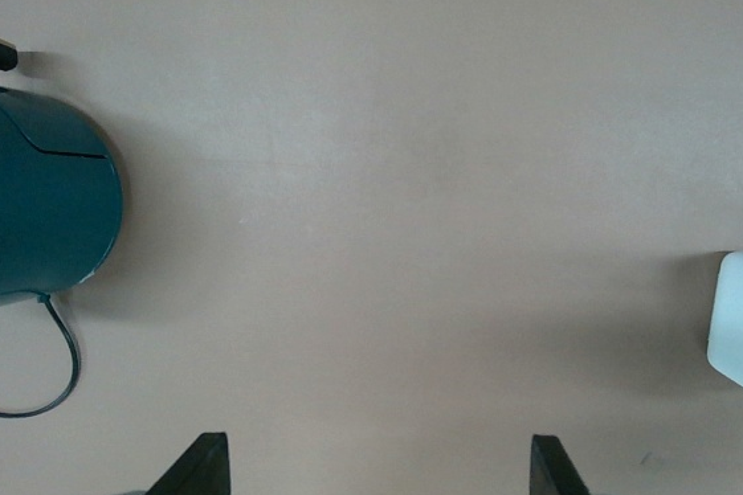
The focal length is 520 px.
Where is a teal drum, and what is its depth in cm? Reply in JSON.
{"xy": [53, 192], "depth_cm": 48.0}
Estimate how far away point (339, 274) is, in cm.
61.0
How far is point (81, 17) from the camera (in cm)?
57.0
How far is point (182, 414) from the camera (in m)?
0.645
